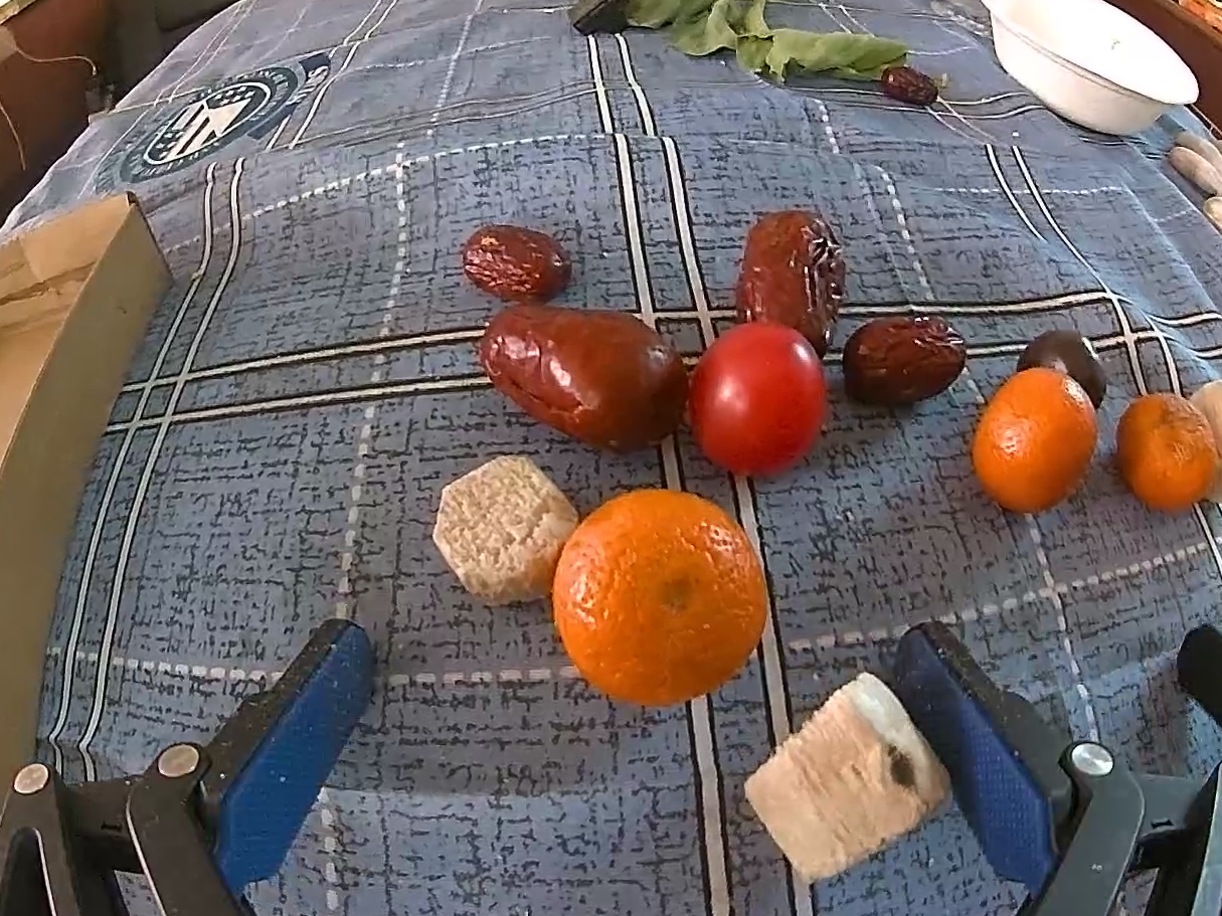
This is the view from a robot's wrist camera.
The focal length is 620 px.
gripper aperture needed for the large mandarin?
~3.4 cm
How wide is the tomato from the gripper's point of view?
~2.7 cm
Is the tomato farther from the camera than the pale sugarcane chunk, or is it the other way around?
the tomato
